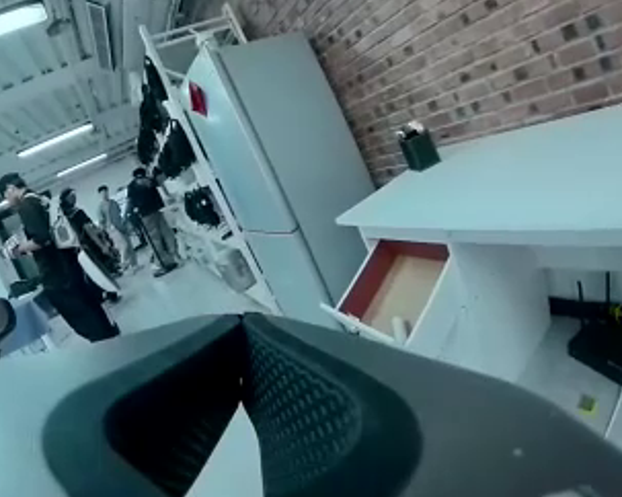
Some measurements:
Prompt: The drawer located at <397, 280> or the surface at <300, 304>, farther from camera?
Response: The surface at <300, 304> sits farther back.

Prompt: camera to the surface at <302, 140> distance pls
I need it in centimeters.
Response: 129 cm from the camera.

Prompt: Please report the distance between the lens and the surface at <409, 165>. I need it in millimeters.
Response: Estimated at 1085 mm.

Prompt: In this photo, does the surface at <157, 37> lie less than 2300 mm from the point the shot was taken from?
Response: yes

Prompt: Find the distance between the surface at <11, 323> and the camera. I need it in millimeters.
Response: Estimated at 145 mm.

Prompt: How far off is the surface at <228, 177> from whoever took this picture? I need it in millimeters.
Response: About 1479 mm.

